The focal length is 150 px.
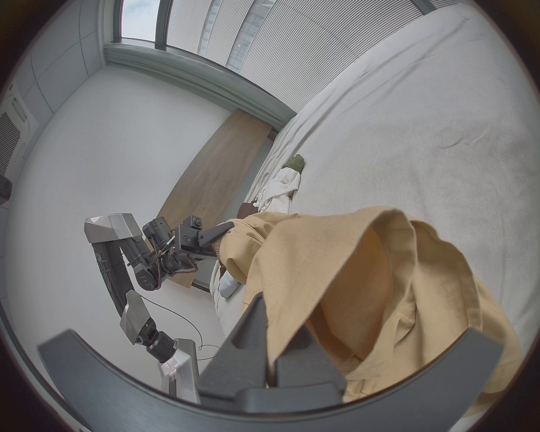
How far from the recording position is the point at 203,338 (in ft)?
2.72

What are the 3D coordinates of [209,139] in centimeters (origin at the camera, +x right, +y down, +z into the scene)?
(-47.5, -61.1, 101.9)

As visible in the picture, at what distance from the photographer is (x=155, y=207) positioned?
0.84 meters

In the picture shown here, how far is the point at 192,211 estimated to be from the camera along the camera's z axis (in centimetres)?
89.2

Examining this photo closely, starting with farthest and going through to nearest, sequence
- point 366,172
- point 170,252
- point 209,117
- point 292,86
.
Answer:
point 209,117, point 292,86, point 170,252, point 366,172

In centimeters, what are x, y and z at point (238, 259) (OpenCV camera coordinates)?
(-4.1, 5.6, 18.7)

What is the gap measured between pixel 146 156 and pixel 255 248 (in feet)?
3.97

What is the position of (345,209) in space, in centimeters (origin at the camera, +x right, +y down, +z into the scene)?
(12.6, -1.2, 22.7)

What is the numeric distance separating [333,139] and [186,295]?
115.3 centimetres

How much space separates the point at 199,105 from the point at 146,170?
0.79 metres

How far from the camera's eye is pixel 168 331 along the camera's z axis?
0.72m

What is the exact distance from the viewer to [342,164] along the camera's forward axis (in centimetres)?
28.1

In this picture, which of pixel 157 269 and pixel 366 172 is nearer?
pixel 366 172

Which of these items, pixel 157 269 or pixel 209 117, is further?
pixel 209 117

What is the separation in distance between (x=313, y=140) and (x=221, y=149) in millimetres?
816

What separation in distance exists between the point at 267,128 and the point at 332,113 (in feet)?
3.15

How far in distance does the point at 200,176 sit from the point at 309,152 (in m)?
0.79

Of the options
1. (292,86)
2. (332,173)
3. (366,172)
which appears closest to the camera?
(366,172)

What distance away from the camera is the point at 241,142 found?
3.675 feet

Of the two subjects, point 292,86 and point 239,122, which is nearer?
point 292,86

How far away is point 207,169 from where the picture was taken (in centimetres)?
97.9

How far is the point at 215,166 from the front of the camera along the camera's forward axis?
1.00 meters

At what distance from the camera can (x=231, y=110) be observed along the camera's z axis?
1200mm
